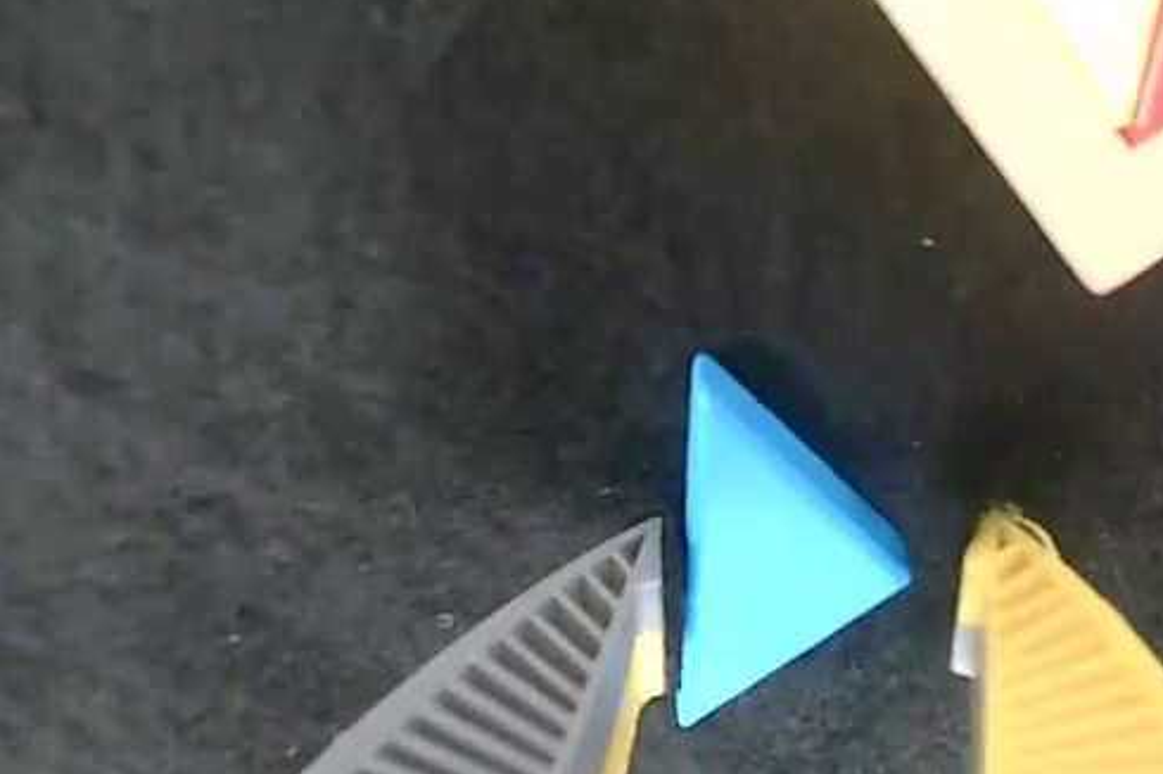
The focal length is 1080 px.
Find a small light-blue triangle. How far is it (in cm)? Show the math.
Location: (791, 556)
Edge pixels: (690, 539), (903, 550)
Size in the image = √((903 - 690)² + (550 - 539)²) = 213 px
Actual size ≈ 2.2 cm
Distance = focal length · actual size / size in the image = 1080 · 2.2 / 213 = 11.2 cm
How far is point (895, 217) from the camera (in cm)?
10.8
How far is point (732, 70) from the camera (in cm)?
10.4
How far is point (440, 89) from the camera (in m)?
0.107
